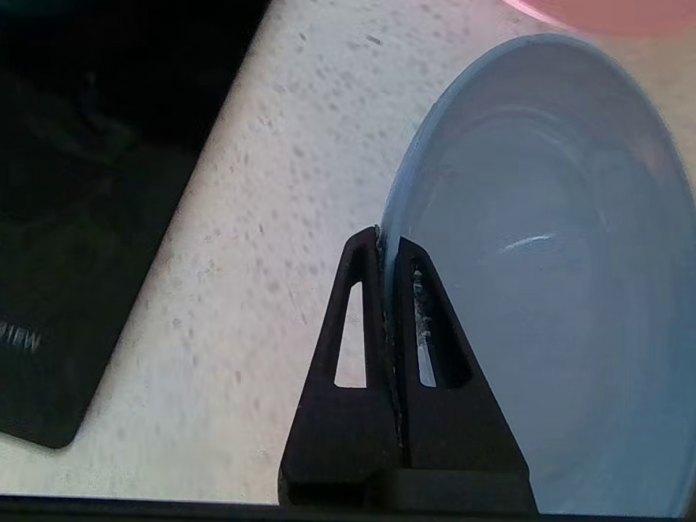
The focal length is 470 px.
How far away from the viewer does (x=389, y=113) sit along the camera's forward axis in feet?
0.705

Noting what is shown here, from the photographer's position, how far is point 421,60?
0.707ft

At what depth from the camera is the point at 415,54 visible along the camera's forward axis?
0.705 ft

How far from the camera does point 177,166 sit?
0.200 meters

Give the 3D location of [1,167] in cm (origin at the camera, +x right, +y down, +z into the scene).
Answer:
(-14.1, -3.8, 18.6)

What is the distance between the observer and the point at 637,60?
0.234 m

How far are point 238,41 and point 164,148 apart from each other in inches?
2.19

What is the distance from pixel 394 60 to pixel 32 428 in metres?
0.224

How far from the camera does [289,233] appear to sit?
211 millimetres

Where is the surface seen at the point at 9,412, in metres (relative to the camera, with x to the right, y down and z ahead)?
(-0.142, 0.063, 0.191)

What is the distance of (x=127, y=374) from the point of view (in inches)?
7.96

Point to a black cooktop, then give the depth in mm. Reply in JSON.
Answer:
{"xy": [15, 218], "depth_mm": 188}

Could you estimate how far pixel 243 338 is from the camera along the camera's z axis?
21.0 centimetres

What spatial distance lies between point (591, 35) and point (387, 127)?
11.0cm

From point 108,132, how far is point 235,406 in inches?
5.14
